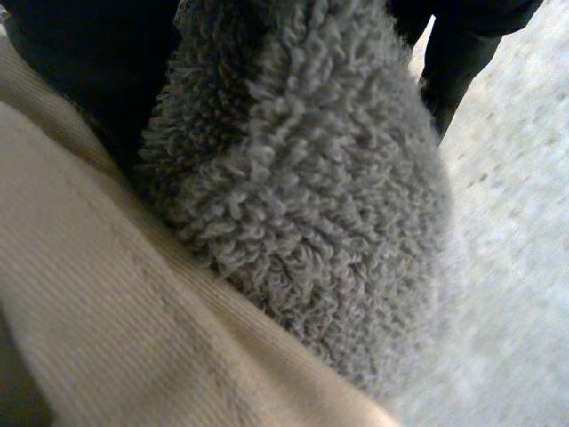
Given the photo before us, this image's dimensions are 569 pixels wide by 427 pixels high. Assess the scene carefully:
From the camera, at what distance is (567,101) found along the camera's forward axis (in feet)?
1.641

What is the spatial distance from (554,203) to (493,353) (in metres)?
0.220

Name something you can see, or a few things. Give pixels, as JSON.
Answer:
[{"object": "grey towel", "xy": [302, 196]}]

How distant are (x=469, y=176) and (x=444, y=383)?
10.86 inches

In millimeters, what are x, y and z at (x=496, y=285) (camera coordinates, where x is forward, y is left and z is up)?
(456, -282, -98)

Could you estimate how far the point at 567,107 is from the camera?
49.9 cm

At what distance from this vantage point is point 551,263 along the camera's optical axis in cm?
45.8

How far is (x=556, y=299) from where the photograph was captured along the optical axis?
0.449m

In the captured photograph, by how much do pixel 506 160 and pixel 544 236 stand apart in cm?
11.3

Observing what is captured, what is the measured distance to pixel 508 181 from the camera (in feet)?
1.581

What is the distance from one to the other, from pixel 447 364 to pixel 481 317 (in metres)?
0.075

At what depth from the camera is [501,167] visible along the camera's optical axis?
0.486 m

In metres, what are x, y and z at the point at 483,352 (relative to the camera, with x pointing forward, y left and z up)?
(0.440, -0.256, -0.180)

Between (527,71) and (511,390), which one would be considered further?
(527,71)

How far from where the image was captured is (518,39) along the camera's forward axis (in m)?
0.521

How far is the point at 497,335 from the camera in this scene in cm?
44.3
